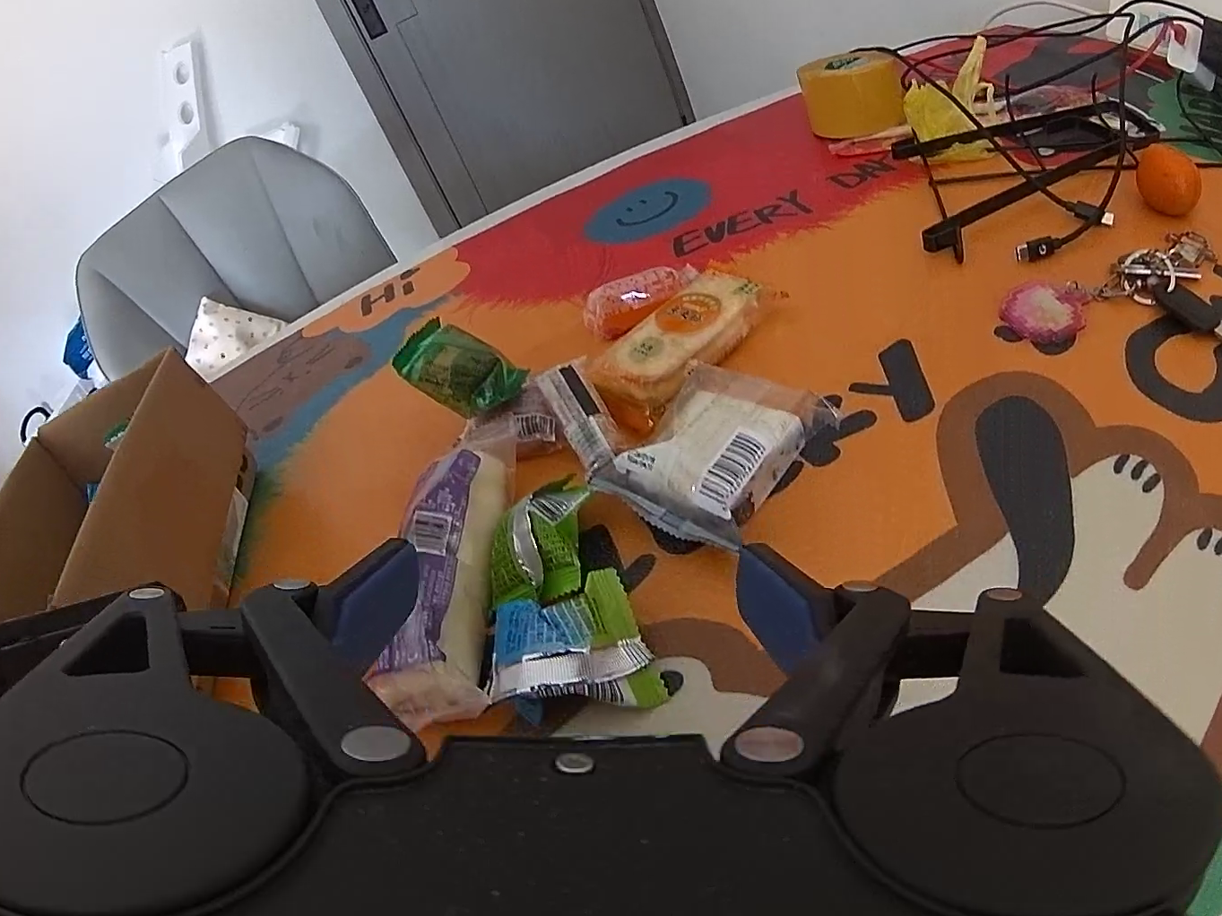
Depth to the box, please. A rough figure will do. About 11 in.
